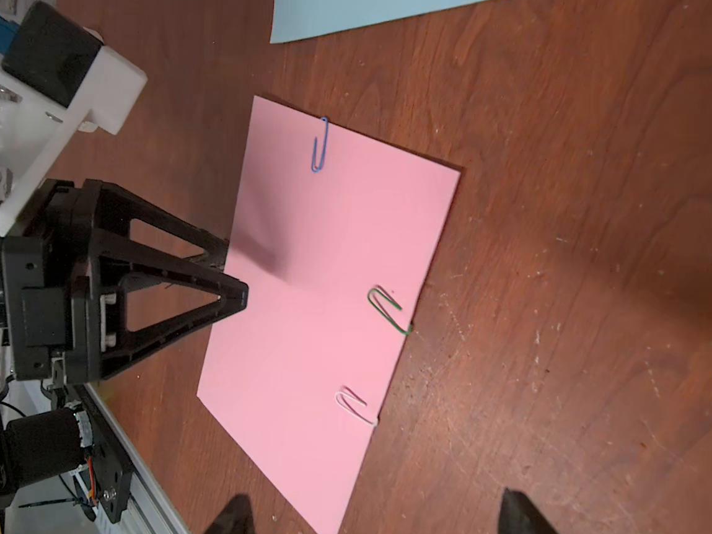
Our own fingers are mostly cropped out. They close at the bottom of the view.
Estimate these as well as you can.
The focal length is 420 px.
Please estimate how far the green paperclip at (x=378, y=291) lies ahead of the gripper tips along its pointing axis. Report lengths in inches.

Around 4.8 in

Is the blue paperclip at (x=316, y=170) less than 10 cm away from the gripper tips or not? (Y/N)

N

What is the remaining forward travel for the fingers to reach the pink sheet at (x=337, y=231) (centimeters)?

Around 14.7 cm

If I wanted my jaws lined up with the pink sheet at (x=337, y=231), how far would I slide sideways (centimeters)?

Left: 2.5 cm

